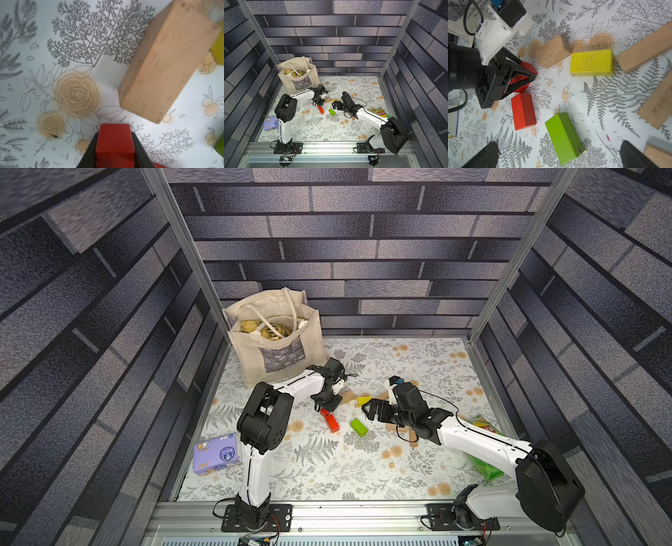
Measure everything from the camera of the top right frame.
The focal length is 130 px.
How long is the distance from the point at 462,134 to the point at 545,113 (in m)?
0.330

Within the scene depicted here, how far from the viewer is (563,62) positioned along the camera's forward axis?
0.238 m

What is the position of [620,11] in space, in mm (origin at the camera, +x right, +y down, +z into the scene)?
(95, -106, 193)

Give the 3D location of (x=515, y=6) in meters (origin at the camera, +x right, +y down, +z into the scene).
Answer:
(-0.058, -0.094, 0.156)

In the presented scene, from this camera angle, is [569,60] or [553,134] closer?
[553,134]

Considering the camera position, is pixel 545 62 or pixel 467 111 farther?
pixel 467 111

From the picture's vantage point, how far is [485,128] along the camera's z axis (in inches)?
13.34

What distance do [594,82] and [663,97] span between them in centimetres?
8.5

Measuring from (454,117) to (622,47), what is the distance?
0.522 m

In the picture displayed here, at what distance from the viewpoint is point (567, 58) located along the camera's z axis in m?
0.235

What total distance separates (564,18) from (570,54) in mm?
78

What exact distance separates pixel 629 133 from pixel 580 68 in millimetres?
103

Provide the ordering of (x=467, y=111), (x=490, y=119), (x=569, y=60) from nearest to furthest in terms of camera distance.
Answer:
(x=569, y=60)
(x=490, y=119)
(x=467, y=111)

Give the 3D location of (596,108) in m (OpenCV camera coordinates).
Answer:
(0.056, 0.034, 0.196)

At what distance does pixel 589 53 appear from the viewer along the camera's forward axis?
0.180 metres

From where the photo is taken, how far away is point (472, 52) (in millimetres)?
171

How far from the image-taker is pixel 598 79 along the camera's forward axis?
19.9 centimetres

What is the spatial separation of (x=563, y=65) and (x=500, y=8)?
0.130 metres

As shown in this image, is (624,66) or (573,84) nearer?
(624,66)

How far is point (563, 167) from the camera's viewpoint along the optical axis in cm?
21.2

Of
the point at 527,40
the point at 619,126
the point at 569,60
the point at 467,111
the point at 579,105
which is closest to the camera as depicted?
the point at 619,126

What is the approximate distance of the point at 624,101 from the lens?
17.7cm

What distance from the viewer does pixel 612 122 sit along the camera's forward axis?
182mm
